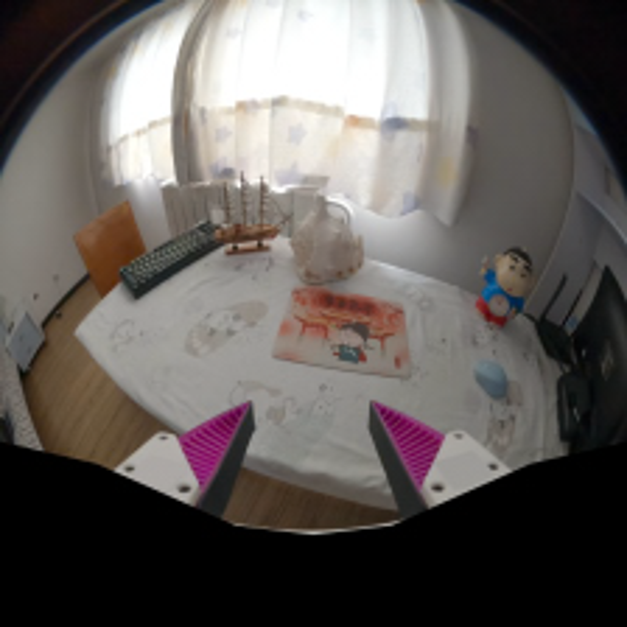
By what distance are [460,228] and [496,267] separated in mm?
308

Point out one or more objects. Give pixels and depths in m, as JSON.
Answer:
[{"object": "pale bag", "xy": [328, 242], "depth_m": 0.530}, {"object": "dark keyboard", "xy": [169, 261], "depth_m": 0.551}, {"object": "model ship", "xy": [247, 233], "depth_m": 0.611}, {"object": "small blue cup", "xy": [494, 373], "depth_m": 0.390}, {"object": "table", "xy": [197, 351], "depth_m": 0.422}]

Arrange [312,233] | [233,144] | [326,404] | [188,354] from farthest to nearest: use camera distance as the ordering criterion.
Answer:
[233,144] → [312,233] → [188,354] → [326,404]

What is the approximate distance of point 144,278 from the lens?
499mm

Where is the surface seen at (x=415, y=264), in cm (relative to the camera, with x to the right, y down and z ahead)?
(39.8, -18.7, 88.8)

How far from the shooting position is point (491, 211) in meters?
0.623

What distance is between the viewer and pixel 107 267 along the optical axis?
78.0cm

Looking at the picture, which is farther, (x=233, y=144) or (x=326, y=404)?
(x=233, y=144)

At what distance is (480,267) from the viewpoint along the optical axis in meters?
0.768

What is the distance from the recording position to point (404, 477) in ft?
0.245

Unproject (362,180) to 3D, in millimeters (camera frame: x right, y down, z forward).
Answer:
(151, -409, 671)

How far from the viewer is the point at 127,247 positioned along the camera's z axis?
851 mm

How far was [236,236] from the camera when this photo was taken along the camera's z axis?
1.986 feet

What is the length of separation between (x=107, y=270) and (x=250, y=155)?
0.792m

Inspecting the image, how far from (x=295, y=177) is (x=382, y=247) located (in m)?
0.423

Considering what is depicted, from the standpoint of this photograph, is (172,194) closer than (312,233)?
No

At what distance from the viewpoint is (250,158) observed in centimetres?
73.3

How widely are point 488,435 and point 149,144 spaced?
5.201 feet
